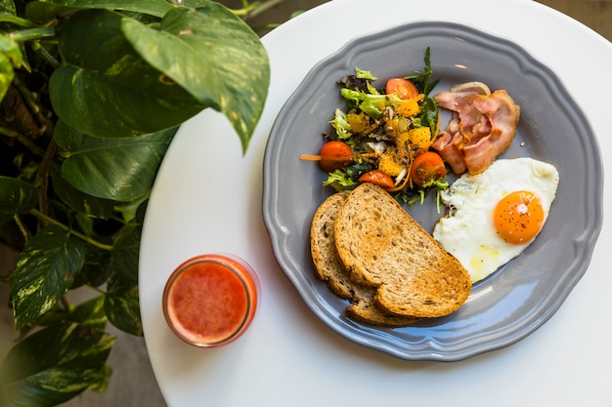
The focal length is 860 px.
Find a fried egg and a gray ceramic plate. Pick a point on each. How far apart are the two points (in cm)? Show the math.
Fried egg: pixel (496, 213), depth ≈ 68.5 cm
Gray ceramic plate: pixel (533, 139), depth ≈ 68.2 cm
Difference across the image ≈ 6.6 cm
Depth difference = 68.5 − 68.2 = 0.3 cm
Distance = √(difference across the image² + depth difference²) = √(6.6² + 0.3²) = 6.6 cm
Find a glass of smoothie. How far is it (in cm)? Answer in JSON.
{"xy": [211, 300], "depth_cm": 63.5}
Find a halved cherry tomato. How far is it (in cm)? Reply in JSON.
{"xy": [427, 168], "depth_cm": 67.8}
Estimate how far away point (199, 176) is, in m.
0.664
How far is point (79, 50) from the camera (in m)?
0.556
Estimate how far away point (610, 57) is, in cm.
67.8
